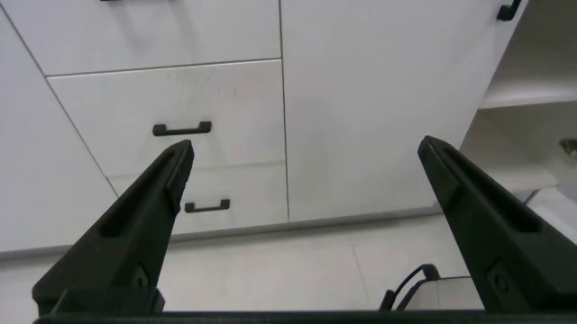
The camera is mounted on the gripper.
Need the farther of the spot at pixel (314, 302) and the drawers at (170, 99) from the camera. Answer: spot at pixel (314, 302)
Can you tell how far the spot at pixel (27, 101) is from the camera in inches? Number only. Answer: 18.9
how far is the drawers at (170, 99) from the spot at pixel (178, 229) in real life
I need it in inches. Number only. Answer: 14.0
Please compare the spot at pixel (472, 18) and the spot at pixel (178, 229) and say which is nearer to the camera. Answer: spot at pixel (472, 18)
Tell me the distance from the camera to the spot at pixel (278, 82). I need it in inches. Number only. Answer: 19.7
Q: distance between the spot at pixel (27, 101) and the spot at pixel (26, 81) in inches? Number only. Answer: 1.5
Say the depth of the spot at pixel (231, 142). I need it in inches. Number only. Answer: 22.4
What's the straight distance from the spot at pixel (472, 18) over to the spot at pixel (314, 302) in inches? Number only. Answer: 26.1
